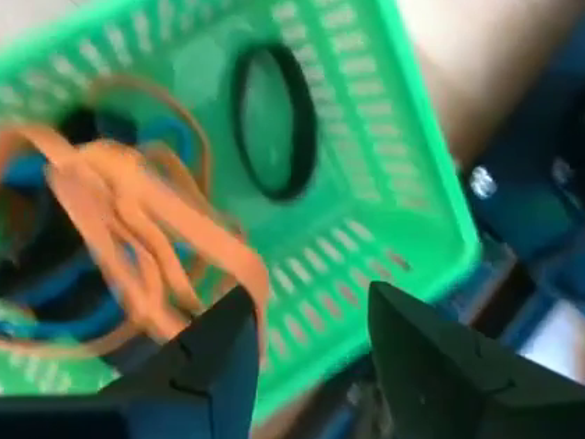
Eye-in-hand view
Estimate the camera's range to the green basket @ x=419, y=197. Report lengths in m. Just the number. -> 0.147
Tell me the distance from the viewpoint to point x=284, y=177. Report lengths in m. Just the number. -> 0.174
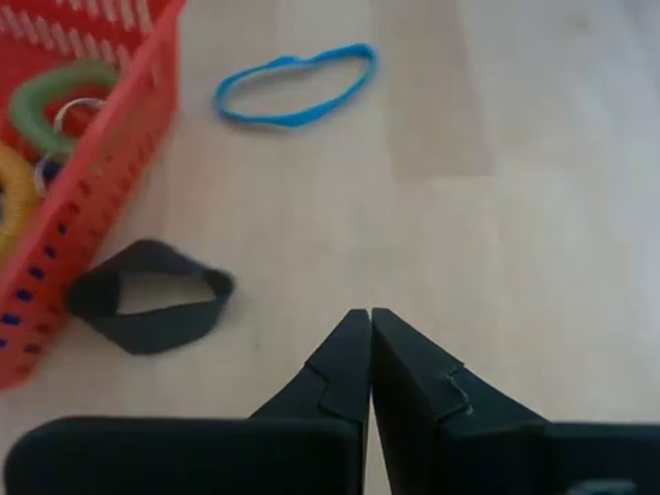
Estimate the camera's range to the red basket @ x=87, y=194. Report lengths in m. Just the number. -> 0.138
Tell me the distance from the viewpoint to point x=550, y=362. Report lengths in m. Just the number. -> 0.172
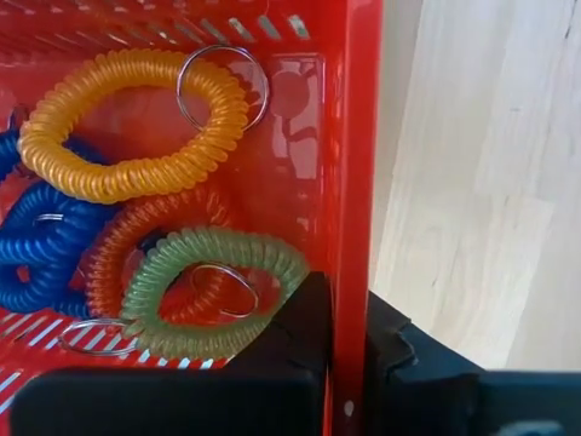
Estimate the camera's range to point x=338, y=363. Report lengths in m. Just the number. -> 0.073
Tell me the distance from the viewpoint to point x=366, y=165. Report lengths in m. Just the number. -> 0.069
